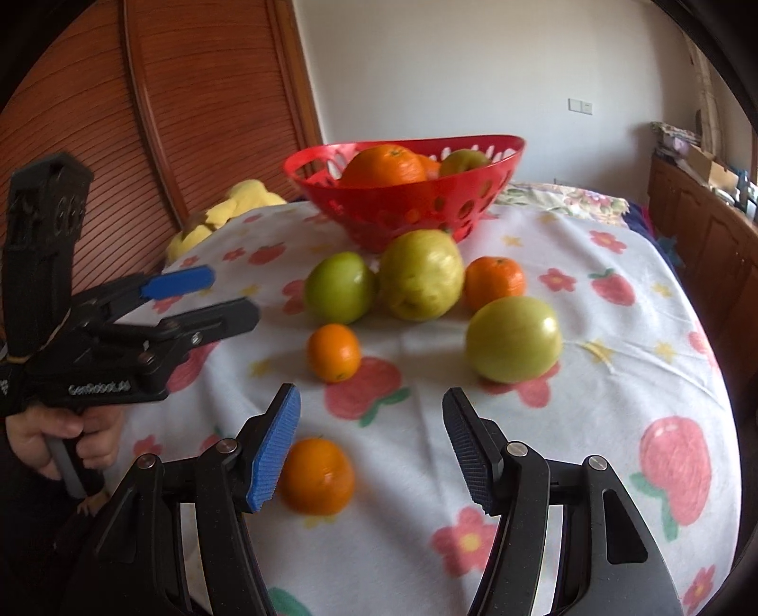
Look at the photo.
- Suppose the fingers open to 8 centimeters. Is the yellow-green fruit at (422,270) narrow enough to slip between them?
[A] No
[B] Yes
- [B] Yes
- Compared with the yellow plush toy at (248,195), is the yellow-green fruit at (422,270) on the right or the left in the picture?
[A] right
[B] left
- [A] right
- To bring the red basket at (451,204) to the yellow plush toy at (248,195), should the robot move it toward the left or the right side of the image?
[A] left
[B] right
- [A] left
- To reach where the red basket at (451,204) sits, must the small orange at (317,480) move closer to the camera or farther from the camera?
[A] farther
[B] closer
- [A] farther
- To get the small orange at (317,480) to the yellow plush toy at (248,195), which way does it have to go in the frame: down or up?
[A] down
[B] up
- [B] up
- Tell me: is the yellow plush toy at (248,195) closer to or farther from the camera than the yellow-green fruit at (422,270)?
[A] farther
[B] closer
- [A] farther
